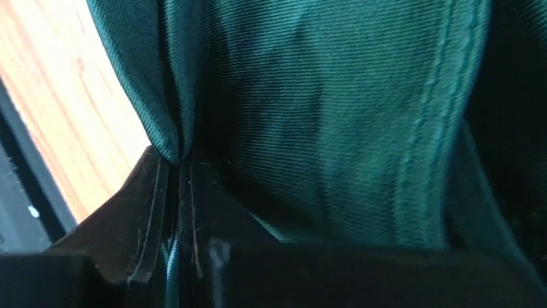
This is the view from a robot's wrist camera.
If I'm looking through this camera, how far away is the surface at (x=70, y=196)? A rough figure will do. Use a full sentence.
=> The distance from the camera to the surface at (x=70, y=196) is 227 millimeters.
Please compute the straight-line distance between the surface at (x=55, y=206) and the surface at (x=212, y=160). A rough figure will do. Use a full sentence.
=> The distance from the surface at (x=55, y=206) to the surface at (x=212, y=160) is 153 millimeters.
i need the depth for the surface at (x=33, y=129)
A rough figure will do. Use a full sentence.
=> Measured from the camera, the surface at (x=33, y=129) is 230 millimeters away.
